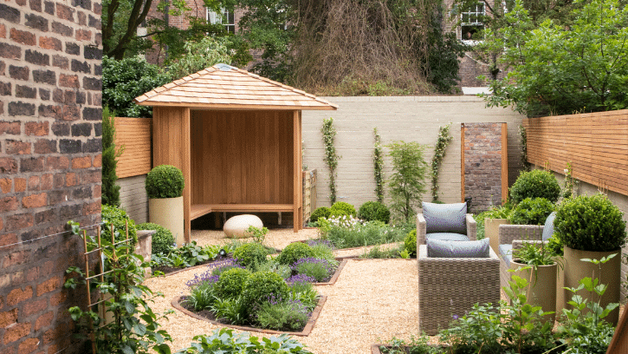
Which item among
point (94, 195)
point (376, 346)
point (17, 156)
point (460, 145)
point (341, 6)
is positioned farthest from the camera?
point (341, 6)

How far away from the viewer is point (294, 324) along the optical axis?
547cm

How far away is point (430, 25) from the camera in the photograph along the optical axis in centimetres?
1704

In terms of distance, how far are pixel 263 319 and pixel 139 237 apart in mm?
2747

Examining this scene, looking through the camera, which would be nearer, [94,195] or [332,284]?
[94,195]

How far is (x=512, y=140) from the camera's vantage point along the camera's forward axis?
1237cm

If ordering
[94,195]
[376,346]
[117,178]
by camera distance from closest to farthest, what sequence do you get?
1. [94,195]
2. [376,346]
3. [117,178]

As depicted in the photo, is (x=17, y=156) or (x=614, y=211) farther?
(x=614, y=211)

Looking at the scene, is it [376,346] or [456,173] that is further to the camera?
[456,173]

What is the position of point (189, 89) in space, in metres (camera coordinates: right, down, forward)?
(-2.18, -1.52, 10.34)

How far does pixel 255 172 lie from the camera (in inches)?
481

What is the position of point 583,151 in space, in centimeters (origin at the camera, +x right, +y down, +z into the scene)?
(337, -32, 733)

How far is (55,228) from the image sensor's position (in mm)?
3162

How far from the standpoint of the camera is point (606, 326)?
4.21 m

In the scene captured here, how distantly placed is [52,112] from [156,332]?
150 cm

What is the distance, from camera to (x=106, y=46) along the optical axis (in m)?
17.2

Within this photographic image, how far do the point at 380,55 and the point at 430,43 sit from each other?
2.32 metres

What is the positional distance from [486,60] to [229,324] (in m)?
16.5

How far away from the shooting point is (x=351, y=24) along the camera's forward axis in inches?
618

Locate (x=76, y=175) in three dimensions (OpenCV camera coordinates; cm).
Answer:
(-133, -1, 332)

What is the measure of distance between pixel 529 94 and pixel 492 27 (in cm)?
674

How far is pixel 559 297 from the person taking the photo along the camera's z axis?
544cm

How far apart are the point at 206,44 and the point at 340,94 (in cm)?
346
